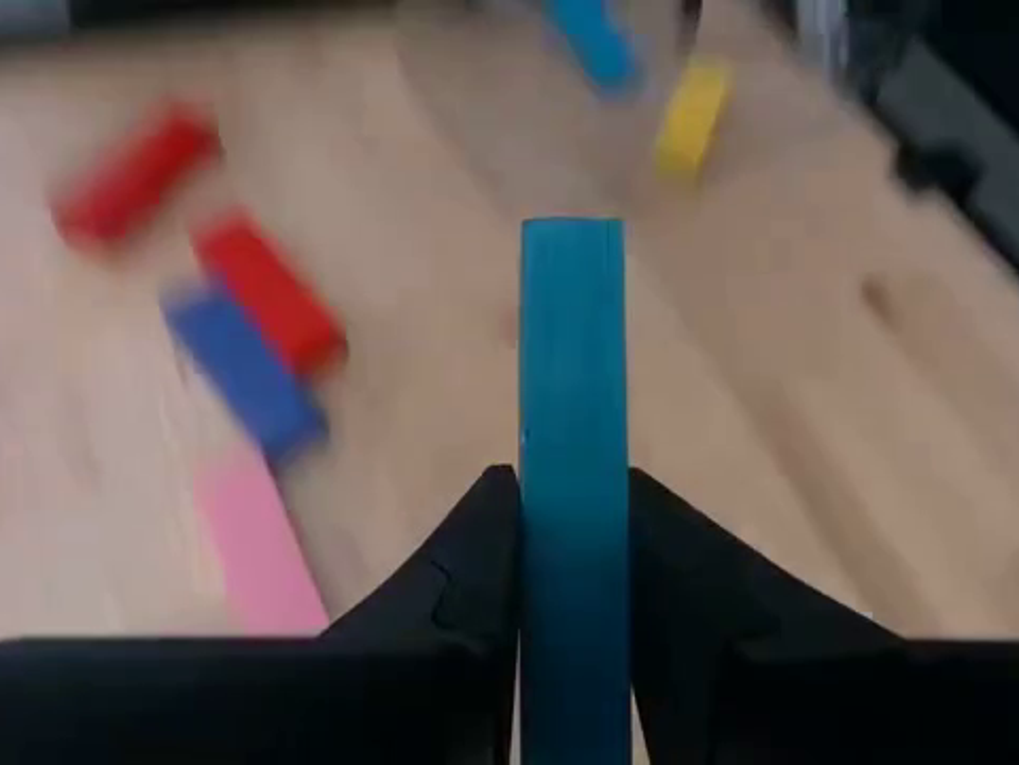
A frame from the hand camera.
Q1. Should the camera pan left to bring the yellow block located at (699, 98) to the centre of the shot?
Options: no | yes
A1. no

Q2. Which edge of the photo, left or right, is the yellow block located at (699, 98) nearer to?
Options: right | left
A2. right

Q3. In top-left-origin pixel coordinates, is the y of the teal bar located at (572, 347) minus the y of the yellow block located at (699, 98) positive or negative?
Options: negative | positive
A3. positive

